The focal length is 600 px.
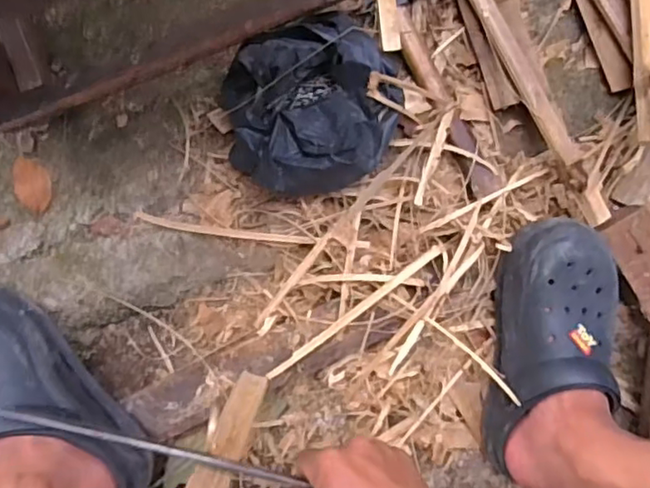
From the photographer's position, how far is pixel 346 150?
0.563 metres

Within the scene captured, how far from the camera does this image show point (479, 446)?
2.192ft

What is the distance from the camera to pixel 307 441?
681mm

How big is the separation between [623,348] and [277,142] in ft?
1.415

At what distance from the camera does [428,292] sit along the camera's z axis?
0.609 m

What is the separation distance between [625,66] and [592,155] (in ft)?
0.321

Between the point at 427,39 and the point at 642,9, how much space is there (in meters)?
0.210

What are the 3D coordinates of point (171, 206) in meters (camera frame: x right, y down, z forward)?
(-0.164, -0.042, 0.641)

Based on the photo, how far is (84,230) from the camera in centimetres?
64.7

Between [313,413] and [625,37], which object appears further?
[313,413]

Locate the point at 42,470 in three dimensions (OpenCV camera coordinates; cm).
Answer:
(-24.1, 19.2, 53.3)

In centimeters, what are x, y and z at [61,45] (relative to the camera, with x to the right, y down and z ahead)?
(-28.7, -21.8, 64.0)

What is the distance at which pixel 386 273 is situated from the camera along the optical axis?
0.606 metres

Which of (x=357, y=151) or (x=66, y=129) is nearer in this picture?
(x=357, y=151)

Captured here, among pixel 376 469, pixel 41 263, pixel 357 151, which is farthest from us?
pixel 41 263

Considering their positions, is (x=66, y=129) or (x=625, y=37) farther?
(x=66, y=129)

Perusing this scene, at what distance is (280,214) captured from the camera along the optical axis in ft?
2.019

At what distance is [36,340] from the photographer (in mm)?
595

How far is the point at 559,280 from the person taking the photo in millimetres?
568

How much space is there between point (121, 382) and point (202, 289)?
14.4 centimetres

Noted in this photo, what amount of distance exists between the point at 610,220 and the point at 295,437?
1.329ft

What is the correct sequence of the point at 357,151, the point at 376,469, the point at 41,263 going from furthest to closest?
1. the point at 41,263
2. the point at 357,151
3. the point at 376,469

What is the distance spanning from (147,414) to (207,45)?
38.3 centimetres
